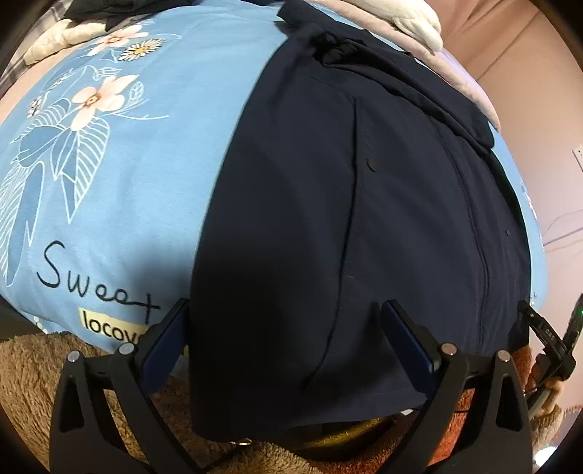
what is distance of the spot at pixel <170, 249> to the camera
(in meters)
0.099 m

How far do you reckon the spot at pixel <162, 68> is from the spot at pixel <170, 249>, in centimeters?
18.8 cm

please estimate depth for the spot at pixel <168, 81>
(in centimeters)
13.7 cm

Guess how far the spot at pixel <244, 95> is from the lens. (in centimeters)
15.1 cm

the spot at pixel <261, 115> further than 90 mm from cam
yes

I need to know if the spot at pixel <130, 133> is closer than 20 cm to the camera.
yes

